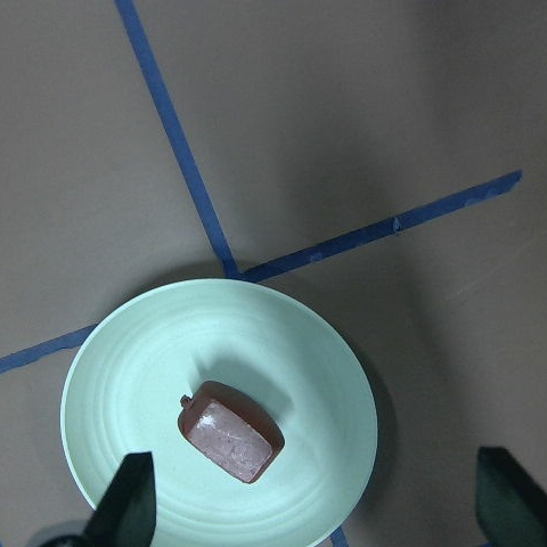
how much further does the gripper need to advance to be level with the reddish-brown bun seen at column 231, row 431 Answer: around 14.1 centimetres
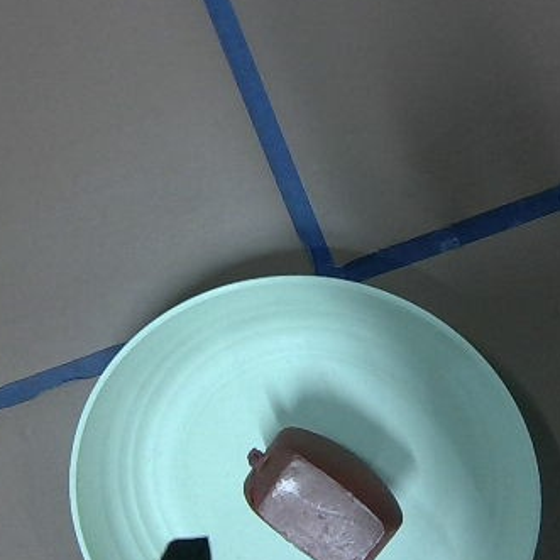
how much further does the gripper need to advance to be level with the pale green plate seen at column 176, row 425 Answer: around 18.3 centimetres
